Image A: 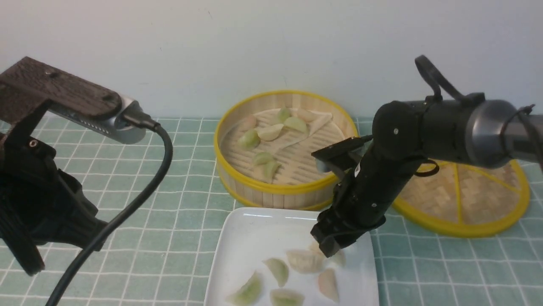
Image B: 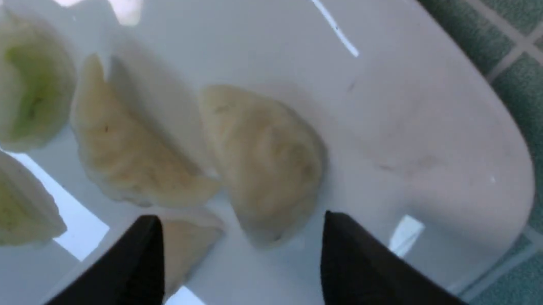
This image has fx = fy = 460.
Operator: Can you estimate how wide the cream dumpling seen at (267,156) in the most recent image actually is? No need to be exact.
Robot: 0.03 m wide.
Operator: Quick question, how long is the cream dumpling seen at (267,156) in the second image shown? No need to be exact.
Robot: Probably 0.05 m.
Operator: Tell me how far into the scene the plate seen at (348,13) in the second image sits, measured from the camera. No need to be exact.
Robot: Somewhere near 0.13 m.
